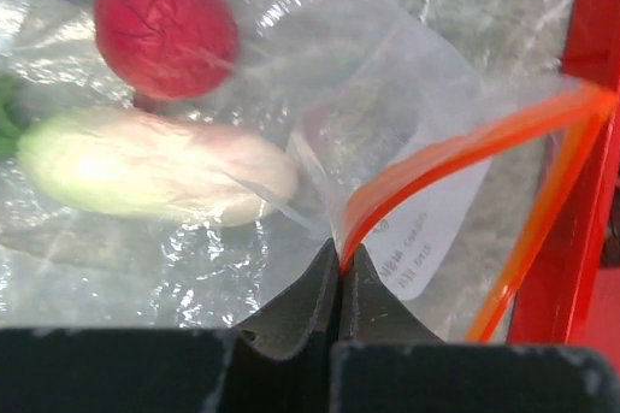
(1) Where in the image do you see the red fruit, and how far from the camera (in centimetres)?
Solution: <167, 24>, 22.5 centimeters
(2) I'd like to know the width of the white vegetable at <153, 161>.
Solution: 5.3 centimeters
